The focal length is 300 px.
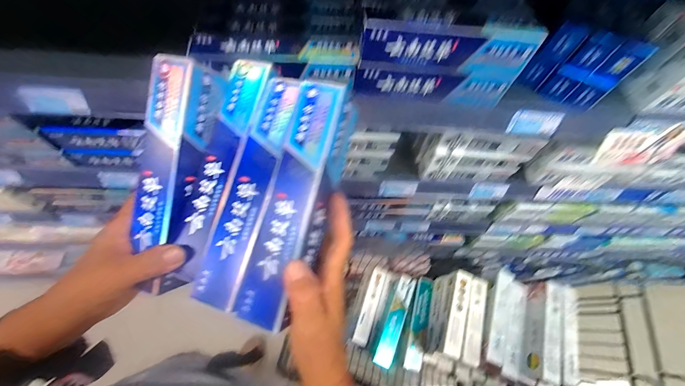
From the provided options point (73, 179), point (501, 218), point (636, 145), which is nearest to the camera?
point (636, 145)

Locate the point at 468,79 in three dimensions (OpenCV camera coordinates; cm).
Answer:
(17.7, -15.9, 42.0)

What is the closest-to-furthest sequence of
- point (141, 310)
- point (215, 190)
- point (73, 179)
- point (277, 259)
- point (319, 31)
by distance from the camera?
point (277, 259), point (215, 190), point (319, 31), point (73, 179), point (141, 310)

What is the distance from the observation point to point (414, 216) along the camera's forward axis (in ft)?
2.77

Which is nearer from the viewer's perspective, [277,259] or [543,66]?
[277,259]

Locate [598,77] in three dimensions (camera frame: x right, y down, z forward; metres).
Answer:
(0.376, -0.168, 0.438)

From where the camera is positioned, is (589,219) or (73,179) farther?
(589,219)

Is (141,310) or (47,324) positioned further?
(141,310)

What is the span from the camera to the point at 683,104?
47.6 centimetres

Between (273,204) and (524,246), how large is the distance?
1.13 m

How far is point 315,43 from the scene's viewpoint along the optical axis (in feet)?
1.33

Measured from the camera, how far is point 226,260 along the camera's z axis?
263 millimetres

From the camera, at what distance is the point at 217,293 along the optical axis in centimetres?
25.7

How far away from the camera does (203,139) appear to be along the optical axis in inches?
11.42

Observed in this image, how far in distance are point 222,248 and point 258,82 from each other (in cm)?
16.4

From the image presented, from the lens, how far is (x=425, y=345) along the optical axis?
0.78 m

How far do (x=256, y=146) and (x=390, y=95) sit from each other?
0.802ft

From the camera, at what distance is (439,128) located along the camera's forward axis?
52.4 cm

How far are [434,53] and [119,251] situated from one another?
40.9 cm

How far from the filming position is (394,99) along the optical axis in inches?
17.77

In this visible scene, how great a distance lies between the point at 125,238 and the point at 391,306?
688mm

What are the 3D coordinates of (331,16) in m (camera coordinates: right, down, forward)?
(-0.017, -0.260, 0.442)

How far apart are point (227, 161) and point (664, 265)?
1920 mm
